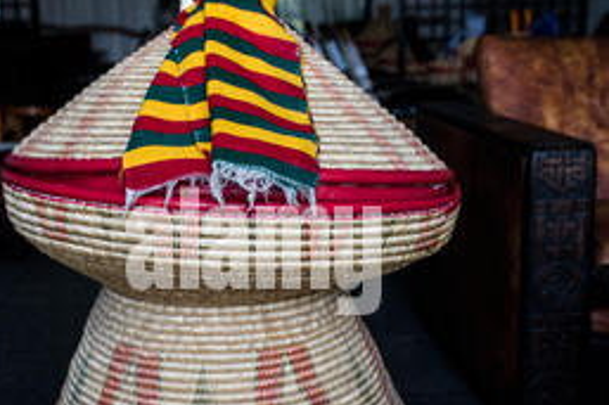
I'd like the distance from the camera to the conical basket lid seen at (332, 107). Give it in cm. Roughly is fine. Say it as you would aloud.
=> one hundred sixty-seven centimetres
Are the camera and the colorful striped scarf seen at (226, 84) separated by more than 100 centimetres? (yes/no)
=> yes
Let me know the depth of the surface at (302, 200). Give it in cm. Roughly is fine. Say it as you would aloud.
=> one hundred fifty-seven centimetres
